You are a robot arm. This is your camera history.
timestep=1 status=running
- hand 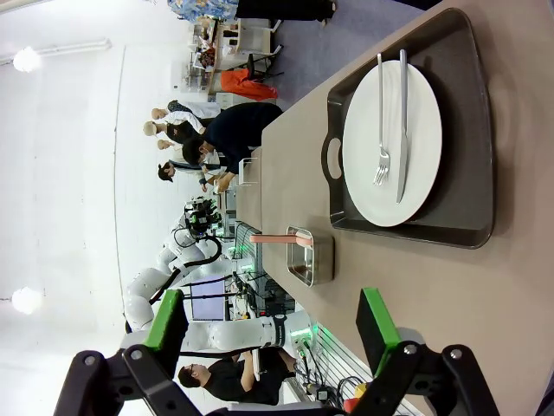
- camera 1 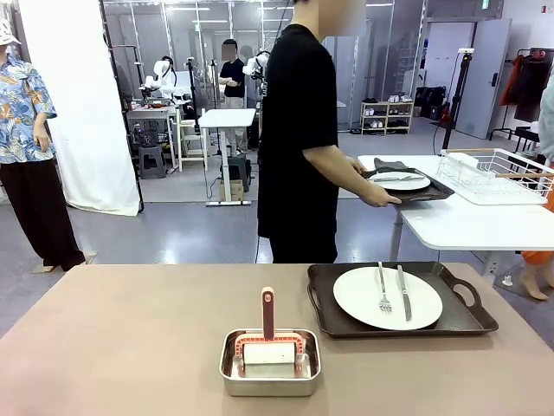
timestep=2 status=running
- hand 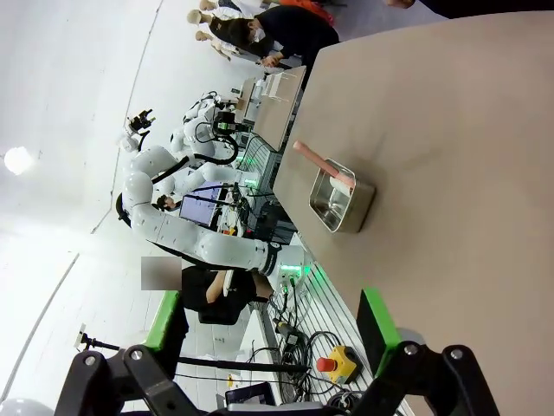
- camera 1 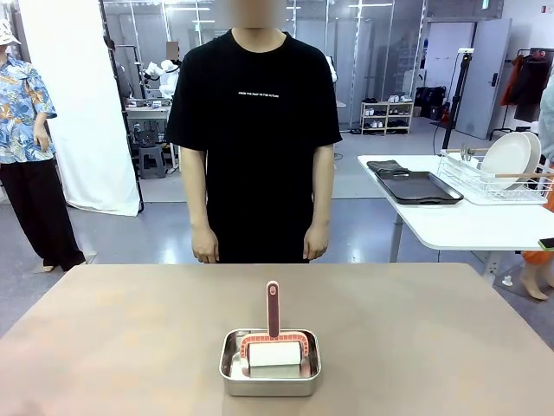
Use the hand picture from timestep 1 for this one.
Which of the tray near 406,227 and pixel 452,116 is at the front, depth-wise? pixel 452,116
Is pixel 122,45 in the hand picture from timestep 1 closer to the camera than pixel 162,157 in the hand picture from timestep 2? nope
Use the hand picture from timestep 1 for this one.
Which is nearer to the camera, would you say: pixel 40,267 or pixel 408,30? pixel 408,30
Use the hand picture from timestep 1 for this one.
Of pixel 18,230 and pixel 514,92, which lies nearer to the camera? pixel 514,92
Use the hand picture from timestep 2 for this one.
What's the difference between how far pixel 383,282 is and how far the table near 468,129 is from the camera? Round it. 12 centimetres
